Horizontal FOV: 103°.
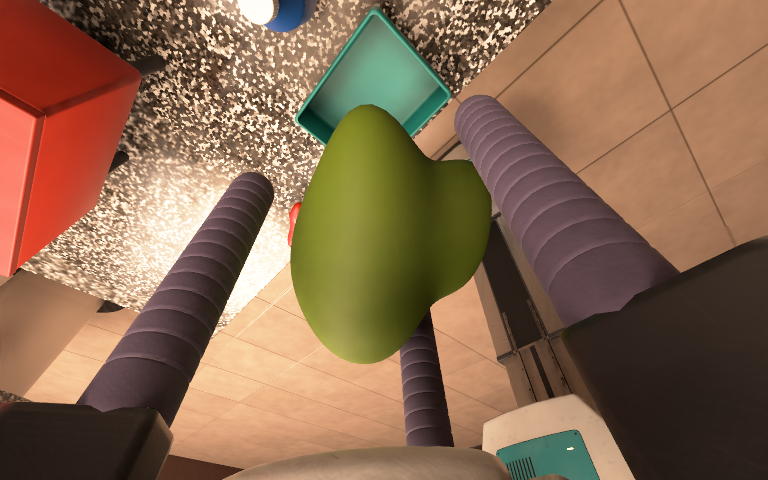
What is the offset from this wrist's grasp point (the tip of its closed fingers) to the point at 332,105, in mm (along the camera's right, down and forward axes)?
(-71, -175, 298)

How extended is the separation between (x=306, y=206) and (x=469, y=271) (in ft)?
0.219

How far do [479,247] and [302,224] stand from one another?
67 mm

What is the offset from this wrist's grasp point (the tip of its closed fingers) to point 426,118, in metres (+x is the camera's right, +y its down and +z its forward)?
(0.057, -0.139, 0.255)

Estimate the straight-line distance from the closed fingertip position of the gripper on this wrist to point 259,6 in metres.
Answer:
0.235

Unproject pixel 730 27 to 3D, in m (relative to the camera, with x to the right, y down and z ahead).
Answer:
(1.285, -0.788, 1.137)

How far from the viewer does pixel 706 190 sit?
159.2 cm

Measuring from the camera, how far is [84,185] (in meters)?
0.369

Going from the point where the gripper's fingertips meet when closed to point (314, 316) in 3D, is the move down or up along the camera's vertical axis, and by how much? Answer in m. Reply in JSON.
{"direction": "down", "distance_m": 0.044}

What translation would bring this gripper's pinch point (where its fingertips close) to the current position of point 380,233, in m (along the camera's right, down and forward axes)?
(0.001, 0.015, -0.048)

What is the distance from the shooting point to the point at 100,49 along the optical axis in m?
0.309

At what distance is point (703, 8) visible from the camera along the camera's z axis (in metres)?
1.101

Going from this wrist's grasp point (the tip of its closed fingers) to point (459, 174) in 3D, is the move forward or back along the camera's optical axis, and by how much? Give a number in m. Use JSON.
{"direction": "back", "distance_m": 0.026}

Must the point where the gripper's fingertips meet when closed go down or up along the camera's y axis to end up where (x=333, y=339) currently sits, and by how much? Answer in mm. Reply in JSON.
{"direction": "down", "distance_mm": 51}

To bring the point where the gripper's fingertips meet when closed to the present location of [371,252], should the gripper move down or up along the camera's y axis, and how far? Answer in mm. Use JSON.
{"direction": "down", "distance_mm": 21}

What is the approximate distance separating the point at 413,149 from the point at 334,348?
74 millimetres

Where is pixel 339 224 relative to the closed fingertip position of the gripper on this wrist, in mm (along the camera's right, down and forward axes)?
(-11, 12, -47)

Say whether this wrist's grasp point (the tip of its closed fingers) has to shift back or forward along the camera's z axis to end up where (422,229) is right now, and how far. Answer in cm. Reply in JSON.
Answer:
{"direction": "back", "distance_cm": 4.0}

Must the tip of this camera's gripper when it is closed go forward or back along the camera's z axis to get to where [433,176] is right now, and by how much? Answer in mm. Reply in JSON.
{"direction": "back", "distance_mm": 33}

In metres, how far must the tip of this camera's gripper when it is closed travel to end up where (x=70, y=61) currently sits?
0.345
